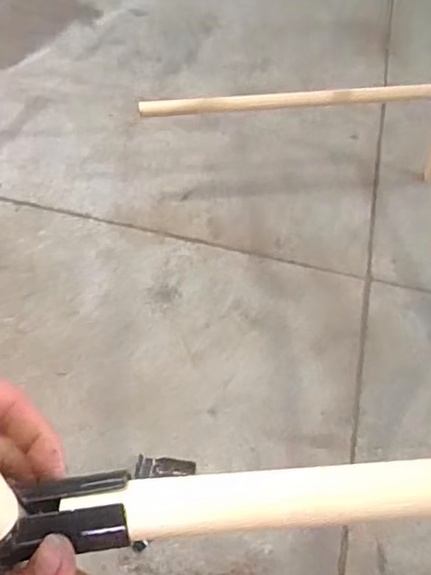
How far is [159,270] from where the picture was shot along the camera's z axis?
1.024 meters

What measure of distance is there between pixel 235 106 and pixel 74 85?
62.8cm

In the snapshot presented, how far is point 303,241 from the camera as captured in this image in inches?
43.17

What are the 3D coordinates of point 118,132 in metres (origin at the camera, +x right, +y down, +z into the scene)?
(-0.233, -0.371, 1.317)

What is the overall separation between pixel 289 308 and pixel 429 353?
0.257 metres

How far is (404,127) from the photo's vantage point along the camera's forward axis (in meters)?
1.465

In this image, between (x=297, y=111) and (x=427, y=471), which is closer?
(x=427, y=471)

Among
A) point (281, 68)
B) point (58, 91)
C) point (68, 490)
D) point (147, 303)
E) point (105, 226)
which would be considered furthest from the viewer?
point (281, 68)

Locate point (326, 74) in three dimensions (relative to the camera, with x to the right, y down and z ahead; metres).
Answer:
(0.343, -0.656, 1.684)

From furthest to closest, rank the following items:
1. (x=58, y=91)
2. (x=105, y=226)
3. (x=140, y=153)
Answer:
(x=58, y=91)
(x=140, y=153)
(x=105, y=226)

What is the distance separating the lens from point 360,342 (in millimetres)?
974

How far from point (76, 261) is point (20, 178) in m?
0.279

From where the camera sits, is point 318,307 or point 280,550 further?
point 318,307

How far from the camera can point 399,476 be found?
0.278 m

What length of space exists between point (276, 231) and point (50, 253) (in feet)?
1.452

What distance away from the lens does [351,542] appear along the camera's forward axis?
0.739 m

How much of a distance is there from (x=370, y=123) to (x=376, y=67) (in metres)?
0.404

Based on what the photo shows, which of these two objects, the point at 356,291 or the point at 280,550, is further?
the point at 356,291

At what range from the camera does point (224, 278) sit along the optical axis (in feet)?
3.342

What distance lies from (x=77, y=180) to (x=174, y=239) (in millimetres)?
278

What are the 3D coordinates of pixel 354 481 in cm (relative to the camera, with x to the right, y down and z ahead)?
(6.9, 9.6, 27.6)

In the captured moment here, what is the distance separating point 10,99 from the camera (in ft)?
4.588

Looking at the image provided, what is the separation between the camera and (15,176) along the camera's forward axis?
3.893 feet
